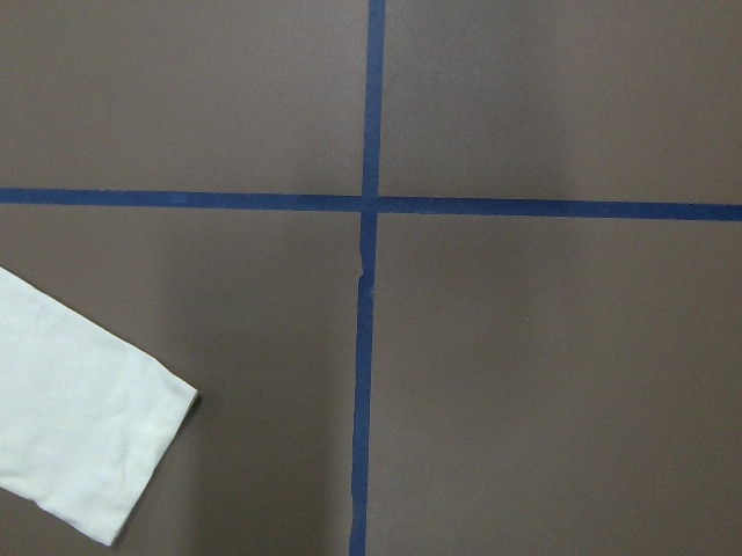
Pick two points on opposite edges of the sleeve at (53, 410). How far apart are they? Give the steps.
True size ≈ 12.0 cm
Edges: (8, 489), (101, 328)
Size in pixels = √((101 − 8)² + (489 − 328)²) = 186 px
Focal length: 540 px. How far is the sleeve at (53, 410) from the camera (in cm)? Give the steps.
Depth = focal length × true size / size in pixels = 540 × 12.0 / 186 = 34.8 cm
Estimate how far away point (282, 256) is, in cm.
33.4
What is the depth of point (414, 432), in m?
0.329
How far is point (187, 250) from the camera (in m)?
0.338
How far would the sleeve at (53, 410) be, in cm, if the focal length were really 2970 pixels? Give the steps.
Depth = focal length × true size / size in pixels = 2970 × 12.0 / 186 = 191.6 cm
